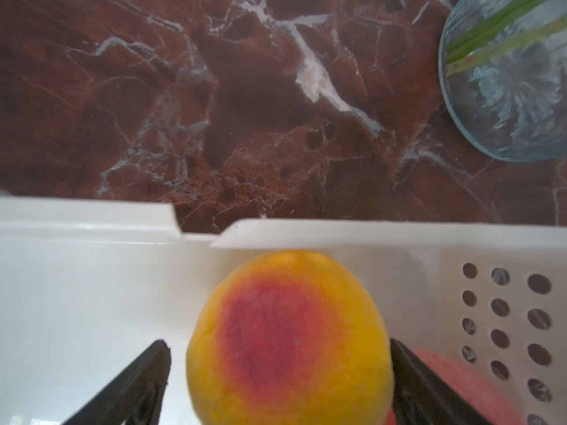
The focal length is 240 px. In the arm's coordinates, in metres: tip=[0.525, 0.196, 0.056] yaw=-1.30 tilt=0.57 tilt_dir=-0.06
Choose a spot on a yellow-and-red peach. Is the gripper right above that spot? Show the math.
Yellow-and-red peach: at (288, 339)
Where the gripper would land: (276, 350)
Gap right in the image: about -0.001 m
Gap up in the image: about 0.014 m
Image right, in the arm's axes = (cos(yaw), sin(yaw)) = (cos(-1.30), sin(-1.30)) = (0.267, -0.964)
Image up, in the arm's axes = (-sin(yaw), cos(yaw)) = (0.964, 0.267)
Move = gap right * image right + gap up * image up = -0.001 * (0.267, -0.964) + 0.014 * (0.964, 0.267) = (0.013, 0.005) m
Target = tip + move = (0.525, 0.196) + (0.013, 0.005) = (0.538, 0.201) m
Length of the move = sqrt(0.013^2 + 0.005^2) = 0.014 m
Lined up (within 0.02 m)? 0.014 < 0.02, so yes
